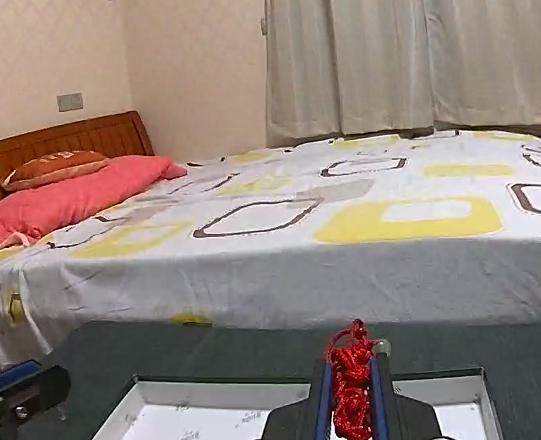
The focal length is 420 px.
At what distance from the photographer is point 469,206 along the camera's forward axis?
569 millimetres

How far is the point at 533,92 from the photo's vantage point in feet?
4.728

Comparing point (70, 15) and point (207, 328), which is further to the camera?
point (70, 15)

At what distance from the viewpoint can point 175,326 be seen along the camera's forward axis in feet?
1.967

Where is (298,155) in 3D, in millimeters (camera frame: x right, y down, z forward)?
(107, -260, 1659)

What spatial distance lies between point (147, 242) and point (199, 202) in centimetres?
31.3

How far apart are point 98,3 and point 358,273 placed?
7.723 feet

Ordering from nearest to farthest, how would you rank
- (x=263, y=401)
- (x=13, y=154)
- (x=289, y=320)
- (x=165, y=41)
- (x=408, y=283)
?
(x=263, y=401) → (x=408, y=283) → (x=289, y=320) → (x=13, y=154) → (x=165, y=41)

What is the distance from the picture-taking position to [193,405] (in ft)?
1.195

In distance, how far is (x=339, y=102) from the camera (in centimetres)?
182.0

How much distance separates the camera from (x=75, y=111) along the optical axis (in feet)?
6.478

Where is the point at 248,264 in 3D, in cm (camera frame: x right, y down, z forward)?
(-3.1, 6.1, 57.3)

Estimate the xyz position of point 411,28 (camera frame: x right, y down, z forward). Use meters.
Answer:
(0.559, -0.837, 1.581)

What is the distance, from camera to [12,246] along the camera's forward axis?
1.083 metres

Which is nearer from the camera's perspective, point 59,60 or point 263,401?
point 263,401

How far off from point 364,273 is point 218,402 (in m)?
0.241

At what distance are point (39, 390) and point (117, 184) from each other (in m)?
1.442

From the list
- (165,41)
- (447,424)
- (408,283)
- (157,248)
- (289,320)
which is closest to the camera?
(447,424)

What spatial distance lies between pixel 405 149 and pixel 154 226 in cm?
89.8

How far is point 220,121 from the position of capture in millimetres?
2173

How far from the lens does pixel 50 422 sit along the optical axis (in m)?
0.379

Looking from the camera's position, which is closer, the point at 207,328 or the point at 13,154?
the point at 207,328

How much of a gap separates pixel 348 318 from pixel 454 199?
0.896 ft
